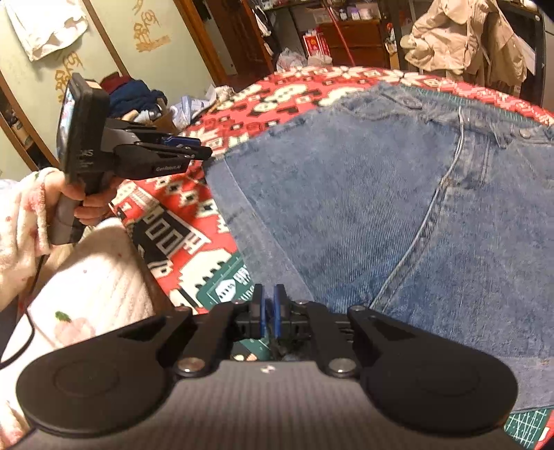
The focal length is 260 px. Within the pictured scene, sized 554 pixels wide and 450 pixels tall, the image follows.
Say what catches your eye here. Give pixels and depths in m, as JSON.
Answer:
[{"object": "blue denim garment", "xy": [381, 215], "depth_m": 0.192}]

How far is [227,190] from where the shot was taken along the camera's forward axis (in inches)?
11.16

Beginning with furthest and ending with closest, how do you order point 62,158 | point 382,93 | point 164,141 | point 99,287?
point 382,93
point 164,141
point 99,287
point 62,158

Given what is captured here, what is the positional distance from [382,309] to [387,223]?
0.07 m

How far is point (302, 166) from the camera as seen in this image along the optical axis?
0.876ft

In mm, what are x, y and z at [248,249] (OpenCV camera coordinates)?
(-17, 19, 221)

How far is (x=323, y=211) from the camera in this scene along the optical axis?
0.22 m

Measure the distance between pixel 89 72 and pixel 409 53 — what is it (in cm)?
169.9

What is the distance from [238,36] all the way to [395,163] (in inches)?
111.37

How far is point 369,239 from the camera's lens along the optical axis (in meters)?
0.18

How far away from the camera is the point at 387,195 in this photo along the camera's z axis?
20.2 centimetres

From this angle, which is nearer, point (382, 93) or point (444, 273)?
point (444, 273)

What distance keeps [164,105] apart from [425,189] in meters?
1.52

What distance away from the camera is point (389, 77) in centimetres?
39.7

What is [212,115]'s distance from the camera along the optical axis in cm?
50.2

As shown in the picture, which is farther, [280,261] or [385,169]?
[385,169]

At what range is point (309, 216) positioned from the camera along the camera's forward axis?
0.22m

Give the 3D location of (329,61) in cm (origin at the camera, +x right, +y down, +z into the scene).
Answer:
(47.8, -129.2, 165.5)
